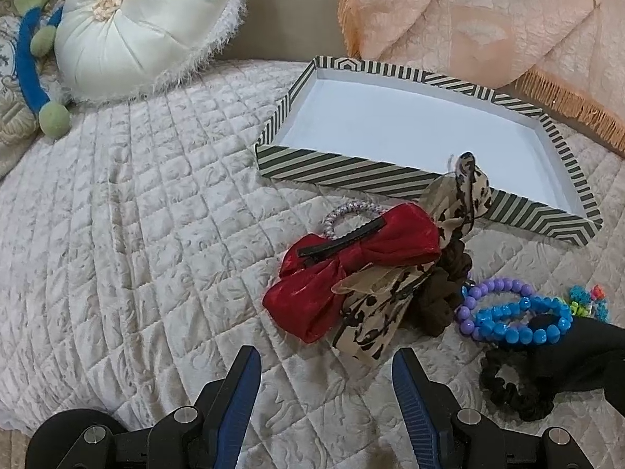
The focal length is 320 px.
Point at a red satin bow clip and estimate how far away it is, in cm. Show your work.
Pixel: (301, 302)
Opposite edges: (271, 314), (424, 212)
Span in the image = √((424 − 271)² + (314 − 212)²) = 184 px
Actual span ≈ 10.6 cm
Distance from the camera = focal length × actual span / span in the image = 320 × 10.6 / 184 = 18.4 cm
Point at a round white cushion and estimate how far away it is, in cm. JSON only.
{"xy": [151, 37], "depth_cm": 30.5}
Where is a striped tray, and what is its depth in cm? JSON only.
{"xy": [278, 161], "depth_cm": 25.0}
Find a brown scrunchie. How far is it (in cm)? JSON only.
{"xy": [434, 302], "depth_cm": 18.0}
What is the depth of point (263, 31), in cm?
44.0
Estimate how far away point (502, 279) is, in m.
0.214
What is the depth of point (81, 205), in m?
0.258
